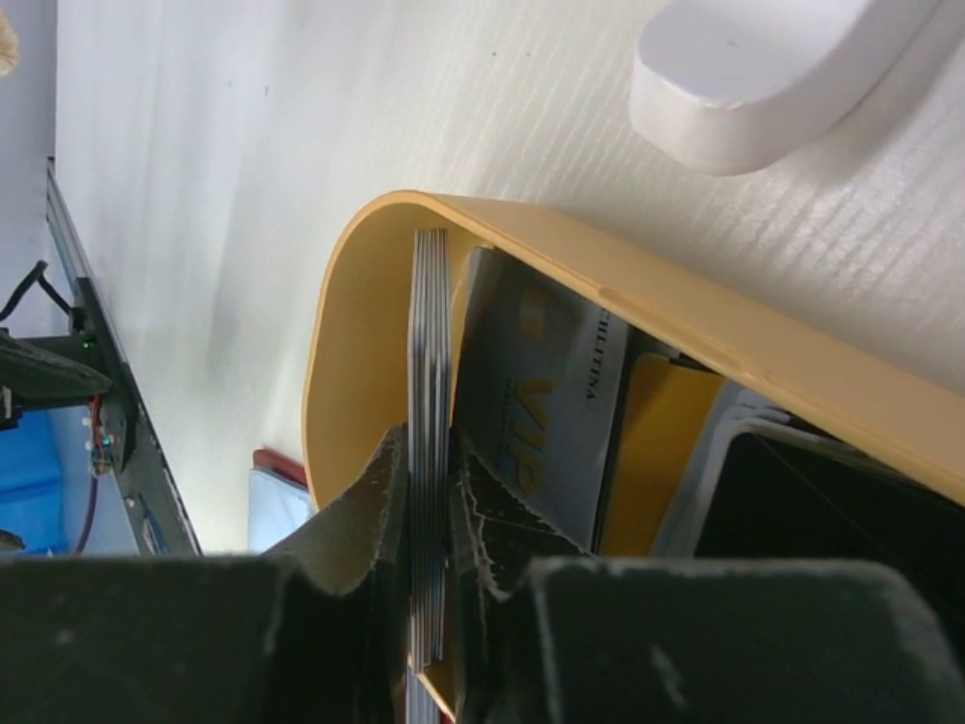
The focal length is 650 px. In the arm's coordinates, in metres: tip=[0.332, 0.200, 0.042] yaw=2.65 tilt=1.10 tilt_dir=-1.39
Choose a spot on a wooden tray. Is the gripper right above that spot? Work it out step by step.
Wooden tray: at (766, 355)
Spot straight below the gripper: (487, 427)
Gap right in the picture ≈ 0.074 m
Gap up in the picture ≈ 0.025 m
Picture right, in the arm's axes = (cos(yaw), sin(yaw)) = (cos(2.65), sin(2.65)) = (-0.882, 0.472)
Picture up, in the arm's axes = (-sin(yaw), cos(yaw)) = (-0.472, -0.882)
Move = gap right × picture right + gap up × picture up = 0.074 × (-0.882, 0.472) + 0.025 × (-0.472, -0.882) = (-0.077, 0.013) m
Goal = tip + move = (0.332, 0.200) + (-0.077, 0.013) = (0.255, 0.213) m
Length of the move = √((-0.077)² + 0.013²) = 0.078 m
Lined up (within 0.02 m)? 0.078 ≥ 0.02, so no
